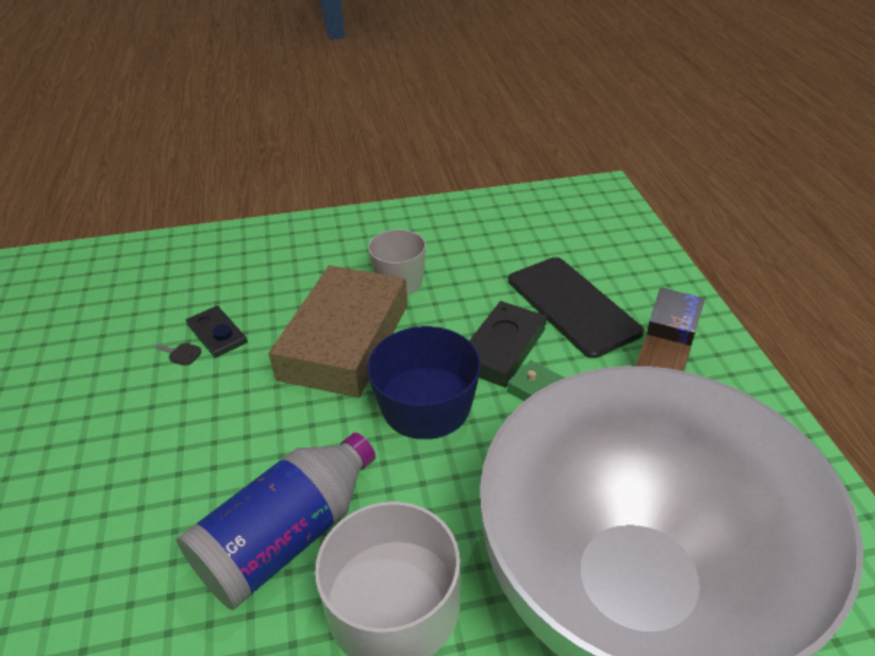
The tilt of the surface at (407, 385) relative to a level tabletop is 0 deg.
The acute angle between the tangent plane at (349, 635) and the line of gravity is 0 deg.
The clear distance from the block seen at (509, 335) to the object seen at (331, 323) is 8.0 cm.
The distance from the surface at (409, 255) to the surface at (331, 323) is 15.9 cm.
